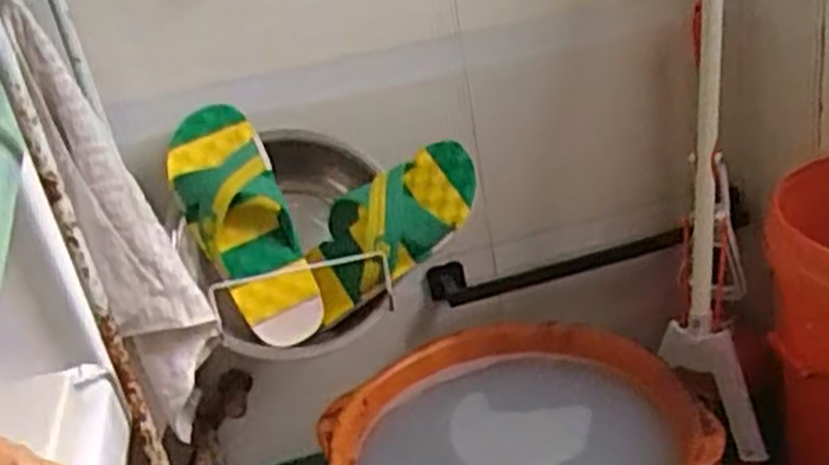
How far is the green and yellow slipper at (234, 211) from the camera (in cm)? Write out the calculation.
Opposite edges: (193, 112), (293, 345)
Actual size across the view: about 27.5 cm
Size in the image = sqrt((293 - 193)^2 + (345 - 112)^2) = 254 px
Focal length: about 890 px
Distance = focal length * actual size / size in the image = 890 * 27.5 / 254 = 96.4 cm
